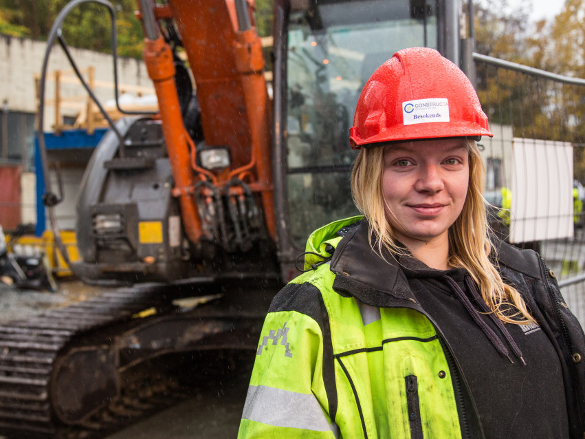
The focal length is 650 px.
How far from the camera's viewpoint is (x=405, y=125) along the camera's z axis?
149 cm

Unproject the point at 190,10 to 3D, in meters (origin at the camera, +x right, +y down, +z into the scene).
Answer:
(-0.62, -1.27, 3.91)

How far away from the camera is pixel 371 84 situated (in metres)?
1.61

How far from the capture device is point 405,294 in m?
1.38

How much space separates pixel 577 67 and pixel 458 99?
18538 mm

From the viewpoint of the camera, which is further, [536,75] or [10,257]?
[10,257]

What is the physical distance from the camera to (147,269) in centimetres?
422

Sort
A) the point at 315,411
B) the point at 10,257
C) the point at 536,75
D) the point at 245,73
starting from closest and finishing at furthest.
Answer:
the point at 315,411
the point at 536,75
the point at 245,73
the point at 10,257

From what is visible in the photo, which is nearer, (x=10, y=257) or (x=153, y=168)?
(x=153, y=168)

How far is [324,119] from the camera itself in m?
4.40

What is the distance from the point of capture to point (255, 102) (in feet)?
13.6

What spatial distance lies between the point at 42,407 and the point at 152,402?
3.51 feet

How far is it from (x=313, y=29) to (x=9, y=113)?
59.7 feet

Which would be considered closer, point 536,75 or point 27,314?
point 536,75

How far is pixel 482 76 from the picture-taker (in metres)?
3.33

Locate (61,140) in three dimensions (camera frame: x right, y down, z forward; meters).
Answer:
(-4.02, -1.38, 11.12)

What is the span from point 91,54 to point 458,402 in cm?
2267

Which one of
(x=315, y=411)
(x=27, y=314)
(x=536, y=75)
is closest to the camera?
(x=315, y=411)

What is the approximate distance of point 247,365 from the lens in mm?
5848

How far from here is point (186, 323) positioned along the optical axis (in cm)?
470

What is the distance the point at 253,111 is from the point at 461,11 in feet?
4.71

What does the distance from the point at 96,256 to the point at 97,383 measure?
34.0 inches

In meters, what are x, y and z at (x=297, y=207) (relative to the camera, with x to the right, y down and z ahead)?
(0.03, -0.08, 4.42)
